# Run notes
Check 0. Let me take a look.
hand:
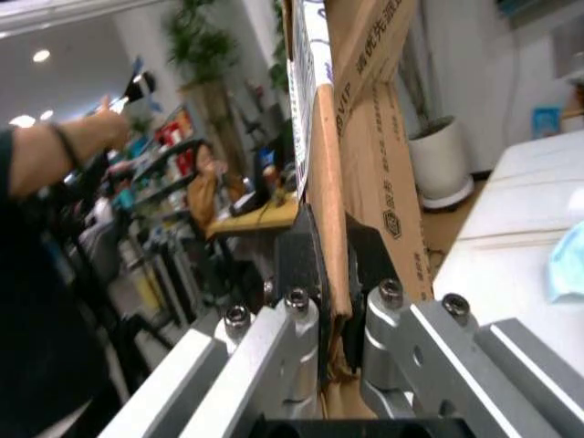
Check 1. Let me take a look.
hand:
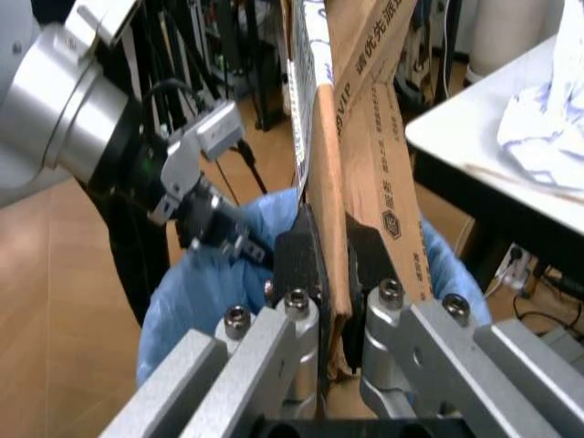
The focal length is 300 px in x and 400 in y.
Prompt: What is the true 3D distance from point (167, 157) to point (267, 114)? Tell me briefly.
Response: 1.94 meters or so.

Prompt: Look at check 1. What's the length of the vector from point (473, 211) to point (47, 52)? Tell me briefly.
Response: That's roughly 0.39 meters.

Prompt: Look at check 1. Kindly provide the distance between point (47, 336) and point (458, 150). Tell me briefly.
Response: Around 1.52 meters, point to point.

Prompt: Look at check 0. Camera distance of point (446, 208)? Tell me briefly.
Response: 2.43 meters, roughly.

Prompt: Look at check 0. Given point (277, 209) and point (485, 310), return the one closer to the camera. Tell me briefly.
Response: That's point (485, 310).

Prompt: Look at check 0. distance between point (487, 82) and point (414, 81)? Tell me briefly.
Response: ~0.52 meters

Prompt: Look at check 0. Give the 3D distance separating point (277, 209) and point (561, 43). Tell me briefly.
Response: roughly 1.54 meters

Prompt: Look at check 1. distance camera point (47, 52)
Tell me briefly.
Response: It's roughly 0.20 meters from the lens.

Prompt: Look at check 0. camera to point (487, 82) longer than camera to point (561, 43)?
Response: Yes.

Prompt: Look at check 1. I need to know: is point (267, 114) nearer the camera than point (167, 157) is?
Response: No.

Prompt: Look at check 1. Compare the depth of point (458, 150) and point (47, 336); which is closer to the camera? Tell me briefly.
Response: Point (458, 150), I think.

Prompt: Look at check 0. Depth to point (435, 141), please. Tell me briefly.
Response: Roughly 2.21 meters.

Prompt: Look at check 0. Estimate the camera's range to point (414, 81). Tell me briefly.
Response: It's roughly 2.30 meters from the lens.

